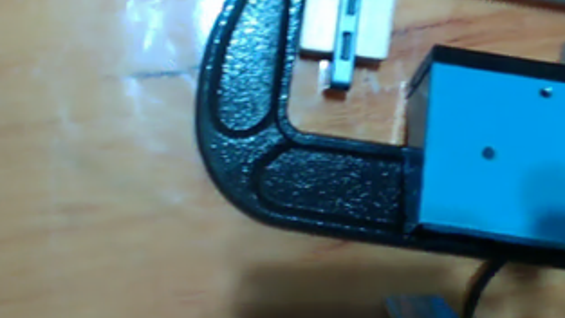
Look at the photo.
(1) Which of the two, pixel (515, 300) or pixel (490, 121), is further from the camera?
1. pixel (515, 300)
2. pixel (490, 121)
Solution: 1
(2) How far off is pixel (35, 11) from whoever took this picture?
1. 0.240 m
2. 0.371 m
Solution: 2
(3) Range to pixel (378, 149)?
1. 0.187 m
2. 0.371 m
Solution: 2
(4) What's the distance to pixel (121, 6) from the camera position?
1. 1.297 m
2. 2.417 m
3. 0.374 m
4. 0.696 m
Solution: 3
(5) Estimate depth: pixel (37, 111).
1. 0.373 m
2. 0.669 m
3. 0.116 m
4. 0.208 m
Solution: 1
